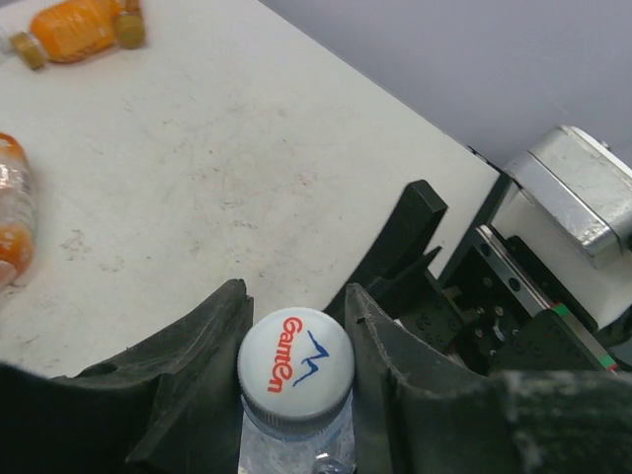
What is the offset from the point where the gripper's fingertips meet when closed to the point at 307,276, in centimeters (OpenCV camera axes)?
(-0.4, 2.8, 36.5)

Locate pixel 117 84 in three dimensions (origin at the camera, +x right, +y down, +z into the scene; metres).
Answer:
(-0.269, -0.206, 0.573)

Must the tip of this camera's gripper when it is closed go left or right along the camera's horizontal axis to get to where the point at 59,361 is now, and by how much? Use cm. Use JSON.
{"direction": "left", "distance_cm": 23.6}

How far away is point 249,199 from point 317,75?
0.274 m

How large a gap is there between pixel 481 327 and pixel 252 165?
41.8 centimetres

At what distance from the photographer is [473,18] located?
623mm

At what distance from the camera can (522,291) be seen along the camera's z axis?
18.1 cm

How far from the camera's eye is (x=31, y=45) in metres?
0.526

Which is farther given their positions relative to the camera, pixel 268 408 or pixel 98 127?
pixel 98 127

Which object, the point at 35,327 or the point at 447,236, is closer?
the point at 35,327

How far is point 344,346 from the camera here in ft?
0.363

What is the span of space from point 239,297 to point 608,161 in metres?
0.122

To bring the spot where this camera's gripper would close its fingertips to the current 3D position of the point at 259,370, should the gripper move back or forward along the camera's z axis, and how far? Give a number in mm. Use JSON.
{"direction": "back", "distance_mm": 44}

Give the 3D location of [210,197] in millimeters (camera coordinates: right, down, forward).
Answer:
(-130, -48, 528)

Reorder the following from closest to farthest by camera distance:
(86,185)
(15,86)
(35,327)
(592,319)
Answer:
(592,319), (35,327), (86,185), (15,86)

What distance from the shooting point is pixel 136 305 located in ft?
1.451

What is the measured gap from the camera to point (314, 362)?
0.106 m

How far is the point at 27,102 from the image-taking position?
52.2 centimetres

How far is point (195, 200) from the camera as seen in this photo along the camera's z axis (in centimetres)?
52.0

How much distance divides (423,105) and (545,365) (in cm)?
65.9

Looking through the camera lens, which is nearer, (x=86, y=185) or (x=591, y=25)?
(x=86, y=185)

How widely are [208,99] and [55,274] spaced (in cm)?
31.1

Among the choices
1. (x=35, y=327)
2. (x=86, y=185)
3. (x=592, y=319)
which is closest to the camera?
(x=592, y=319)

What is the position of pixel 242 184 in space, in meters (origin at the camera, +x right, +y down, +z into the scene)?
(-0.095, -0.068, 0.551)

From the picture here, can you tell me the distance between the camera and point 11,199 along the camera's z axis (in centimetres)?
40.0

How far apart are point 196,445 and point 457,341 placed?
0.172 metres

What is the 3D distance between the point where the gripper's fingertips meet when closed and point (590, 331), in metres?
0.119
